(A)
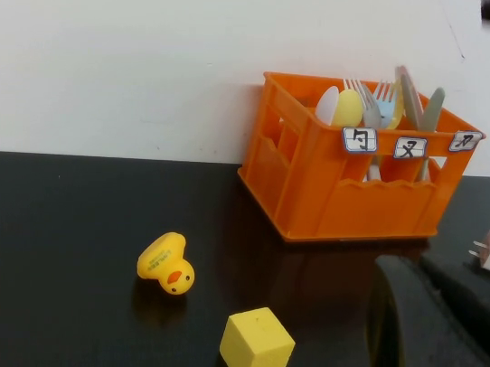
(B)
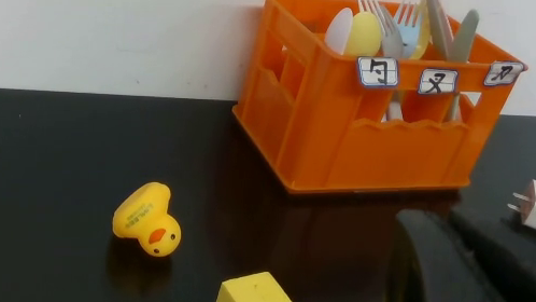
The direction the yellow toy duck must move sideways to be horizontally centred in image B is right.
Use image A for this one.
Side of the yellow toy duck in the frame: left.
